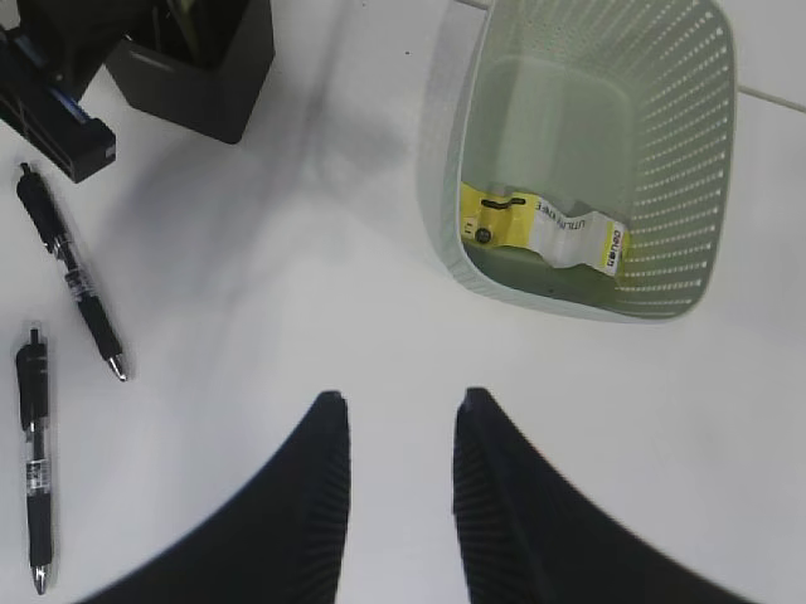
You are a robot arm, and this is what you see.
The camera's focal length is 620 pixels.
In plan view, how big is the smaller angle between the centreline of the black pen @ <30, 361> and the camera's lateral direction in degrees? 83 deg
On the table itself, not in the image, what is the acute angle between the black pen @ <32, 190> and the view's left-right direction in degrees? 61 deg
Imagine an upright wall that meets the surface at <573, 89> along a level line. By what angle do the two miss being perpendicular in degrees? 3 deg
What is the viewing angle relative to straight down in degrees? 11 deg
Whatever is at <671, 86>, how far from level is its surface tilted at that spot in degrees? 83 deg
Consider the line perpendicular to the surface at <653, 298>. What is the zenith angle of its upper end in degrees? 81 deg
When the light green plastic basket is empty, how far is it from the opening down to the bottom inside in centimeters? 9.1 centimeters
